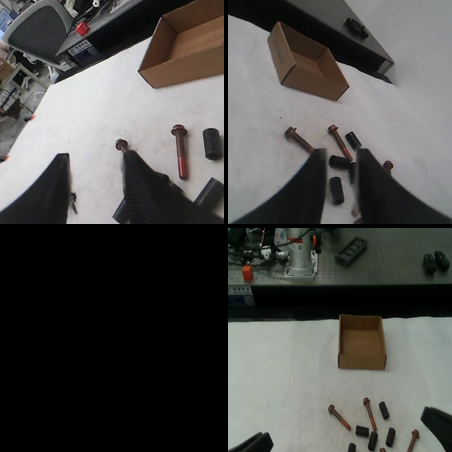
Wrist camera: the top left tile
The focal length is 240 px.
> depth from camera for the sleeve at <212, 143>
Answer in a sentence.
Seen from the camera, the sleeve at <212, 143> lies at a depth of 28.1 centimetres.
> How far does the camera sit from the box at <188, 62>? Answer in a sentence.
The box at <188, 62> lies at roughly 37.4 centimetres from the camera.
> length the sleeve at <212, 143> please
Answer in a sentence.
Measured end to end, the sleeve at <212, 143> is approximately 4.0 centimetres.
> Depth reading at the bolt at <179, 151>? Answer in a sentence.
The bolt at <179, 151> is at a depth of 31.5 centimetres.
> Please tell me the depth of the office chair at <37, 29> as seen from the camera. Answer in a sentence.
In this image, the depth of the office chair at <37, 29> is roughly 116.7 centimetres.
